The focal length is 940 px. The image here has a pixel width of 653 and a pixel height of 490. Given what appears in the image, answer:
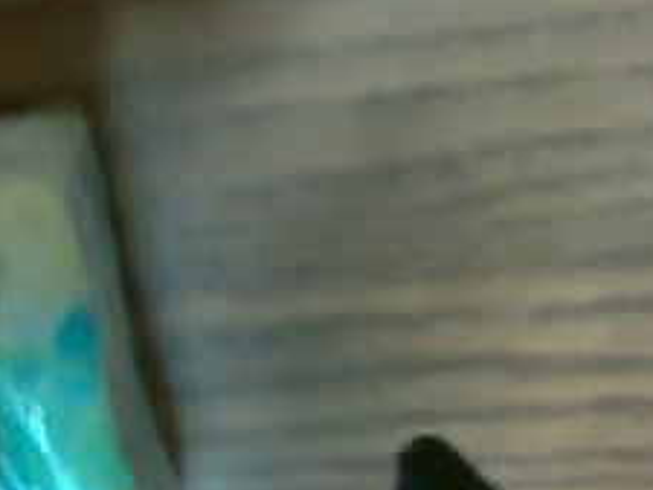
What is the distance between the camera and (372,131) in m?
0.122

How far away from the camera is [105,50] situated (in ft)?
0.355

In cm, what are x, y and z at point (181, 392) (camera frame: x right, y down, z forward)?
(-2.1, 2.0, 13.4)

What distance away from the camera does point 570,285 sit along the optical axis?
0.141m

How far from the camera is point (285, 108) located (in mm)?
117

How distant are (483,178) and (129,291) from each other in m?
0.050

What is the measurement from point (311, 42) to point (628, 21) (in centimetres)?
4.2

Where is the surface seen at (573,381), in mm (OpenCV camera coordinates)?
(36, 20, 149)

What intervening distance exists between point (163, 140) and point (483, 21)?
0.043 meters

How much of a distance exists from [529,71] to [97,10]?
56 mm

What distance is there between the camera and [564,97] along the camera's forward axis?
0.126 meters

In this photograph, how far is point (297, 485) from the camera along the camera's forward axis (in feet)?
0.481

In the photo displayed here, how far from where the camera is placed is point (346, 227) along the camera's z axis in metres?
0.127

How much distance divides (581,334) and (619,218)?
0.062 ft

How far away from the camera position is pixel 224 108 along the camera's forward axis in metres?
0.115

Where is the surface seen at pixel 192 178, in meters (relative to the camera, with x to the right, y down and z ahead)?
(-0.017, -0.009, 0.119)

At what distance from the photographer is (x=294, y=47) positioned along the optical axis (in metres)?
0.114
